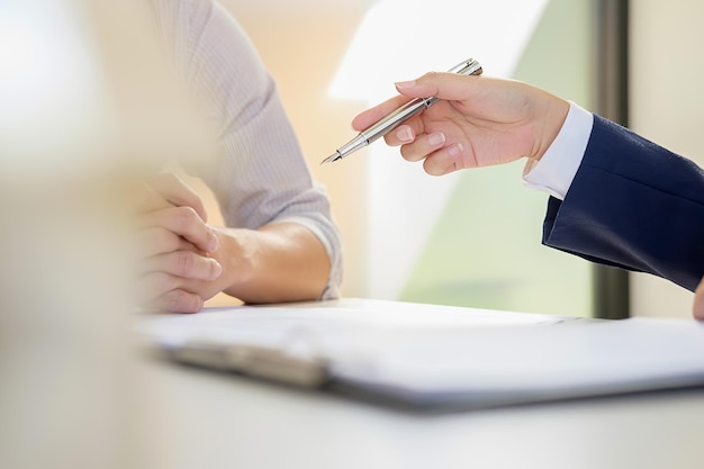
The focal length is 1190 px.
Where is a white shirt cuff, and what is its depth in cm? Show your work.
Location: (561, 155)
Edges: (541, 189), (587, 111)
Span in pixels = √((587 - 541)² + (189 - 111)²) = 91 px
Real span ≈ 6.5 cm
Depth = focal length × real span / span in pixels = 1190 × 6.5 / 91 = 85.0 cm
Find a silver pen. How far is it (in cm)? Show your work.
Location: (398, 116)
Edges: (321, 163), (478, 62)
Span in pixels = √((478 - 321)² + (163 - 62)²) = 187 px
Real span ≈ 13.8 cm
Depth = focal length × real span / span in pixels = 1190 × 13.8 / 187 = 87.8 cm
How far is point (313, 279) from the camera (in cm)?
98.6
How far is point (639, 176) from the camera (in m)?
0.808
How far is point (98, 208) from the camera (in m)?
0.379
